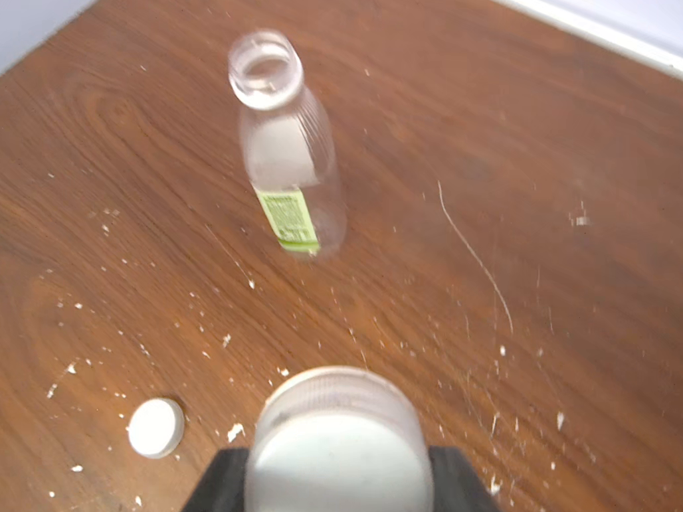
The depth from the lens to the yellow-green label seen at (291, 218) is 337 millimetres.
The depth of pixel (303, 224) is 349 millimetres.
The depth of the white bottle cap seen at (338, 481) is 93 millimetres.
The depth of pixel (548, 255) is 397 millimetres.
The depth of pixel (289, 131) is 274 millimetres.
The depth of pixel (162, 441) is 349 millimetres.
